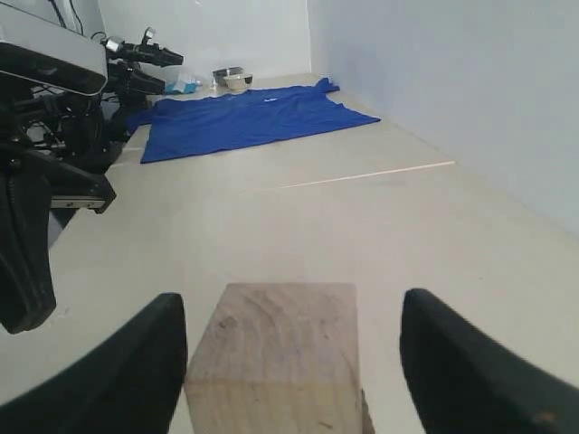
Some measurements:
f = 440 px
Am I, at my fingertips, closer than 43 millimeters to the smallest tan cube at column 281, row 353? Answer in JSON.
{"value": true}
